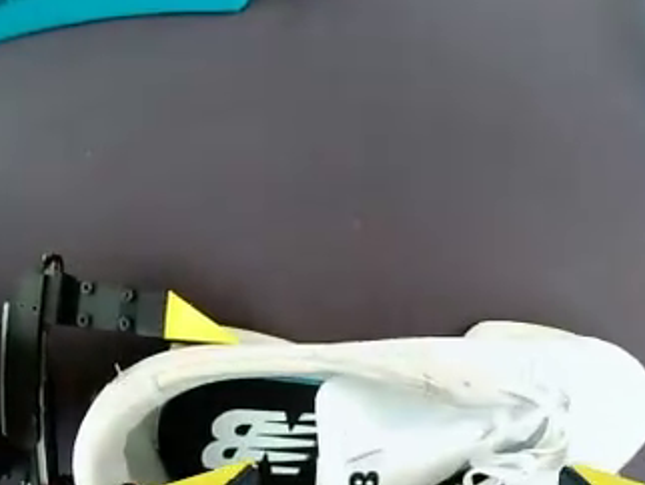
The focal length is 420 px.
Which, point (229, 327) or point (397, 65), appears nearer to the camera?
point (229, 327)

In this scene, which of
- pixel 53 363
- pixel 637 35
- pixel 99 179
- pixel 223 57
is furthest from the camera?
pixel 637 35

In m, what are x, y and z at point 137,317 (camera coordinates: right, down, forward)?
(-0.082, 0.029, 0.170)

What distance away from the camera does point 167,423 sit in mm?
168

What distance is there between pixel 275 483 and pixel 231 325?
8.7cm

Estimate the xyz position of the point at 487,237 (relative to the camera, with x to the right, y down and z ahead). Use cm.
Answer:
(9.9, -0.5, 24.1)

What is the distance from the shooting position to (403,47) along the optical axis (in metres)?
0.268

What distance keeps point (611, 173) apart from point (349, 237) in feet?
0.672

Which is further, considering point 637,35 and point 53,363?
point 637,35

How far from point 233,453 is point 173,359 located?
0.066 meters

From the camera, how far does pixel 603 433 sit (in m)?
0.157

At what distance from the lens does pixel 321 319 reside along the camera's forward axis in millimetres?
225

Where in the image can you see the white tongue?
(365, 459)

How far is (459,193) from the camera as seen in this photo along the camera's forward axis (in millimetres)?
246

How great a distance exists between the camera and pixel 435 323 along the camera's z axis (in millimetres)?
228

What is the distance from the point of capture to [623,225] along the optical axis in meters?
0.251

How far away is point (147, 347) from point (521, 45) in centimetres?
33.0

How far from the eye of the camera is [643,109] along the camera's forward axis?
278mm
